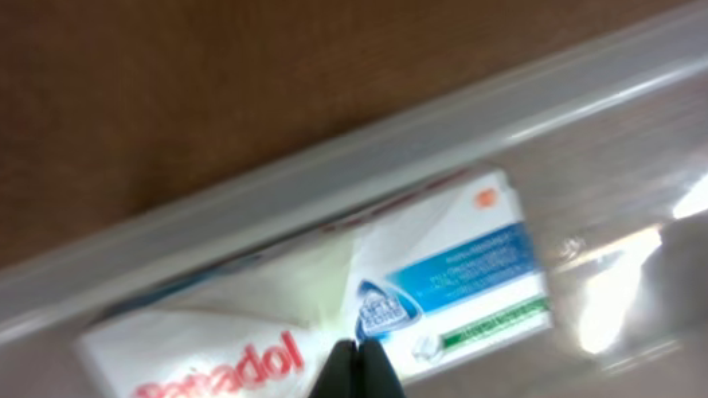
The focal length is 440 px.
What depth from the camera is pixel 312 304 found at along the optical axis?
0.378ft

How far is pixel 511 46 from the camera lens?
14.4 cm

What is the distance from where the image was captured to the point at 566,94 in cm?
14.8

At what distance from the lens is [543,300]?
12.0 cm

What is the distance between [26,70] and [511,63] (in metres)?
0.154

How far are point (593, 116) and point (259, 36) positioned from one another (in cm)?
11.6

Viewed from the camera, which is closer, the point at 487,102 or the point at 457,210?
the point at 457,210

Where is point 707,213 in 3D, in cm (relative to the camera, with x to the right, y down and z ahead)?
(13.2, 0.5, 15.9)

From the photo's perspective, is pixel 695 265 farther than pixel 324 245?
Yes

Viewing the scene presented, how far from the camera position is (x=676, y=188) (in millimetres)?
156

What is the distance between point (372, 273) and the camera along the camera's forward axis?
0.115m

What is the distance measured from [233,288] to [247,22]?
8.2 cm

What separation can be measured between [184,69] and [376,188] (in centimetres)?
7.2

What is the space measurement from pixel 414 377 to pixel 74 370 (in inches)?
4.77

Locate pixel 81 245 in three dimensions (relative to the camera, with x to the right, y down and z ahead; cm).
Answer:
(-9.1, 1.6, 14.6)

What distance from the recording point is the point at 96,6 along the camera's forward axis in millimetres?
134

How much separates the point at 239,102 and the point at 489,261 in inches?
3.57

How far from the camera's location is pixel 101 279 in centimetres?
14.9

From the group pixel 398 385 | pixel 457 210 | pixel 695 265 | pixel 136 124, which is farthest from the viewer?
pixel 695 265

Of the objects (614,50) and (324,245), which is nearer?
(324,245)

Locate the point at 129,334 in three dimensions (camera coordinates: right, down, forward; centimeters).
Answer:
(-6.1, 3.7, 11.9)

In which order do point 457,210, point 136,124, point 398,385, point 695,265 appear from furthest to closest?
point 695,265
point 136,124
point 457,210
point 398,385

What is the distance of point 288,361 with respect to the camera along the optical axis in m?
0.118
